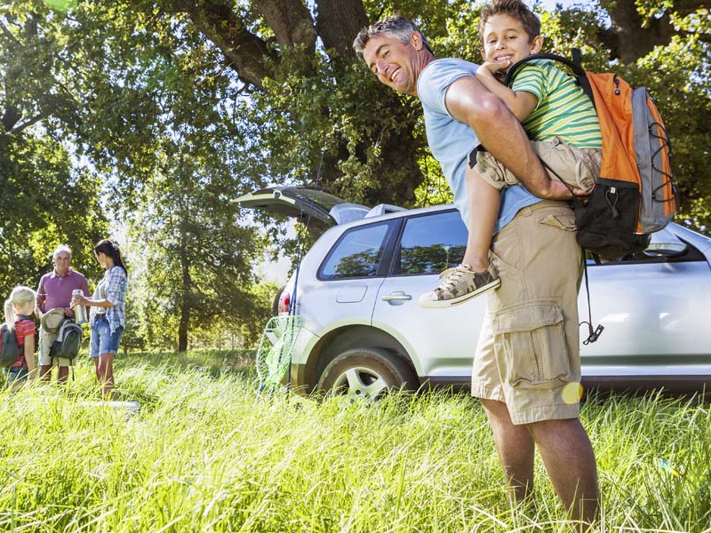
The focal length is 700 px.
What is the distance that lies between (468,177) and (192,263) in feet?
92.1

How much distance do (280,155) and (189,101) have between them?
228cm

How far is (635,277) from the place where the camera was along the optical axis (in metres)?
4.17

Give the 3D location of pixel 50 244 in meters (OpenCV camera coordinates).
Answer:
(-9.81, -0.70, 22.40)

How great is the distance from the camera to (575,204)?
1.99 meters

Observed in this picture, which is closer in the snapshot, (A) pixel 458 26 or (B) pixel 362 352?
(B) pixel 362 352

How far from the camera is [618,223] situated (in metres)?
1.93

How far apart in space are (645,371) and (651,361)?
0.07m

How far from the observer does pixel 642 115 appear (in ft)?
6.67

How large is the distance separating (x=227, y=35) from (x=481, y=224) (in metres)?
9.81

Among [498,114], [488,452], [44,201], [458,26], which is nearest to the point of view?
[498,114]

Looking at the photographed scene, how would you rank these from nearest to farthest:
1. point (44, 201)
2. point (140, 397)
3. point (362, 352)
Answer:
point (362, 352) < point (140, 397) < point (44, 201)

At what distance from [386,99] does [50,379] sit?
213 inches

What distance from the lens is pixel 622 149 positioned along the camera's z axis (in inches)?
77.0

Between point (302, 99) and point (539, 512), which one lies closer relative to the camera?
point (539, 512)

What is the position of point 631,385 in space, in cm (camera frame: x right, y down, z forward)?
(160, 69, 411)

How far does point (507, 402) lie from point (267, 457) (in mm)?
976

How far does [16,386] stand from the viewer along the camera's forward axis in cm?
445

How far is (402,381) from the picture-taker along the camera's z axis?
4.57 m

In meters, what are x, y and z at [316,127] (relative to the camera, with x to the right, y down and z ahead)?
(-0.52, -1.86, 9.40)

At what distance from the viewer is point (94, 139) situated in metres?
11.4

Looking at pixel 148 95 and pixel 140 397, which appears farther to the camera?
pixel 148 95

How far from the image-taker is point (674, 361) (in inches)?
159
